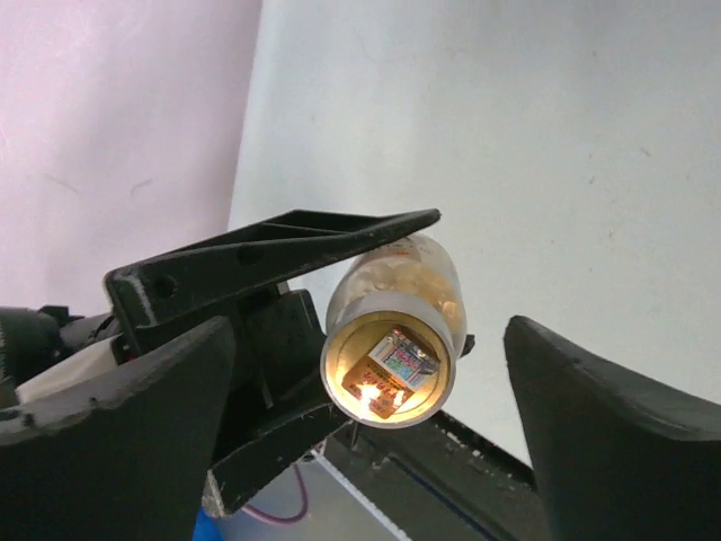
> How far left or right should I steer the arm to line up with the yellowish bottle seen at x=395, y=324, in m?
0.008 m to the right
